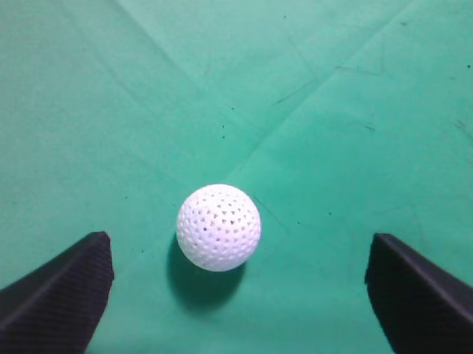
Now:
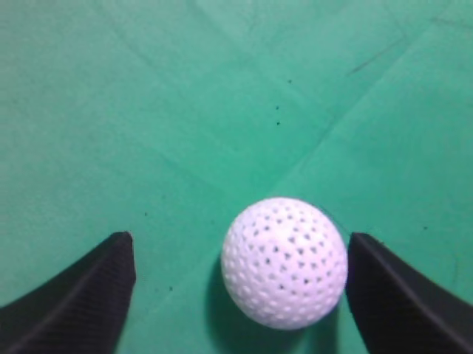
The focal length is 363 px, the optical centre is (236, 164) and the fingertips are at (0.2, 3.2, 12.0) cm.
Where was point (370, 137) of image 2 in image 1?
[290, 148]
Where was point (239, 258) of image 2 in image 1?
[186, 219]
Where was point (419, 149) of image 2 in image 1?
[326, 157]
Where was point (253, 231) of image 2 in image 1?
[196, 203]
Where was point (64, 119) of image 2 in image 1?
[71, 131]
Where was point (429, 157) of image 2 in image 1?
[333, 163]
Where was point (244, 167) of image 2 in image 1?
[199, 167]
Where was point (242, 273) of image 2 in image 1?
[187, 229]
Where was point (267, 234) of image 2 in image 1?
[204, 204]
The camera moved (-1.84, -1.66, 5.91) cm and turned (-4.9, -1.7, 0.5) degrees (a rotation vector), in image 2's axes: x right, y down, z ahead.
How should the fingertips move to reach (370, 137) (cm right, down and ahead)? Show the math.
In image 1: (290, 148)
Lens distortion: small
Without the rotation = (290, 148) rotated by (4.9, 1.7, -0.5) degrees = (301, 116)
Parallax in x = 301 - 370 = -69 px
Pixels from centre = 301 - 236 = 65 px
Depth = (focal length * move right - pixels from centre * move ahead) / parallax = (363 * (-1.84) - 65 * 5.91) / (-69) = (-667.92 - 384.15) / (-69) = -1052.07 / (-69) = 15.2 cm
Right of the camera = (x - centre x) * depth / focal length = (370 - 236) * 15.2 / 363 = 5.6 cm
Down from the camera = (y - centre y) * depth / focal length = (137 - 164) * 15.2 / 363 = -1.1 cm
Offset = (right, down, depth) - fingertips = (5.6, -1.1, 15.2) - (0.2, 3.2, 12.0) = (5.4, -4.3, 3.2) cm
Between the fingers? no
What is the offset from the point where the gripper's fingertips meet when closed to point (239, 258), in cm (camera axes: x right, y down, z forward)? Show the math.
In image 1: (186, 219)
Lens distortion: small
Without the rotation = (186, 219) rotated by (4.9, 1.7, -0.5) degrees = (198, 188)
Parallax in y = 188 - 258 = -70 px
Pixels from centre = 188 - 164 = 24 px
Depth = (focal length * move down - pixels from centre * move ahead) / parallax = (363 * (-1.66) - 24 * 5.91) / (-70) = (-602.58 - 141.84) / (-70) = -744.42 / (-70) = 10.6 cm
Right of the camera = (x - centre x) * depth / focal length = (239 - 236) * 10.6 / 363 = 0.1 cm
Down from the camera = (y - centre y) * depth / focal length = (258 - 164) * 10.6 / 363 = 2.7 cm
Offset = (right, down, depth) - fingertips = (0.1, 2.7, 10.6) - (0.2, 3.2, 12.0) = (-0.1, -0.5, -1.4) cm
Between the fingers? yes
